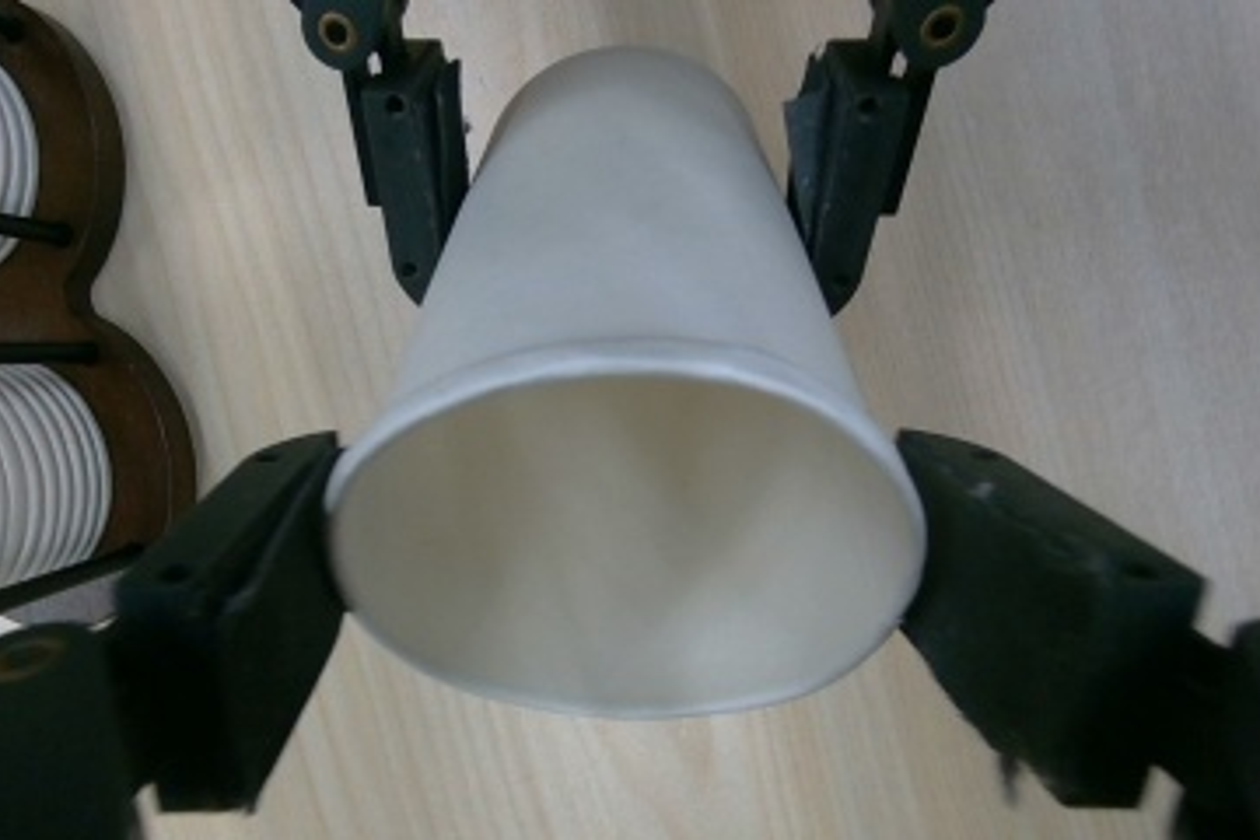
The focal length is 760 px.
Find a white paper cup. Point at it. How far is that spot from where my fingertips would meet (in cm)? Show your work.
Where the fingertips would meet: at (621, 470), depth ≈ 11.4 cm
White paper cup: at (558, 586), depth ≈ 9.7 cm
Ahead = object depth - fingertip depth = 9.7 - 11.4 = -1.7 cm
Right of the fingertips ≈ -0.9 cm
Down from the fingertips ≈ 1.4 cm
Distance = √(ahead² + right² + down²) = √((-1.7)² + (-0.9)² + 1.4²) = 2.4 cm
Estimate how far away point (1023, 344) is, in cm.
18.1
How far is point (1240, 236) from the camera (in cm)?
16.8
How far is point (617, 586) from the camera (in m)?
0.098
